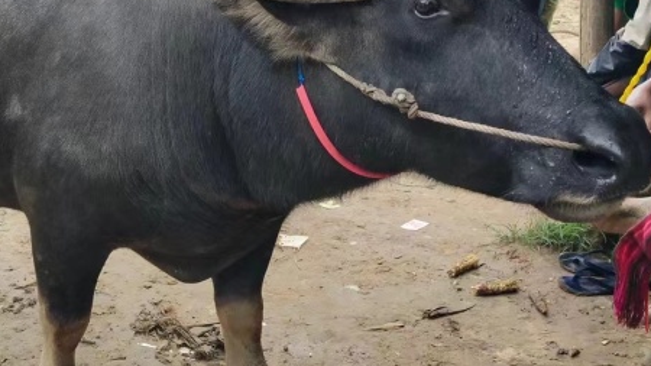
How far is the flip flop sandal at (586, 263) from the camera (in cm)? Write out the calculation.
Endpoints: (559, 261), (613, 264)
Actual size: about 21.7 cm
Size in the image = sqrt((613 - 559)^2 + (264 - 261)^2) = 54 px
Focal length: about 930 px
Depth = focal length * actual size / size in the image = 930 * 21.7 / 54 = 373.7 cm
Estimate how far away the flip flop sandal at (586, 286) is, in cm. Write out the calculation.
Endpoints: (558, 284), (614, 284)
Actual size: about 21.4 cm
Size in the image = 614 - 558 = 56 px
Depth = focal length * actual size / size in the image = 930 * 21.4 / 56 = 355.4 cm
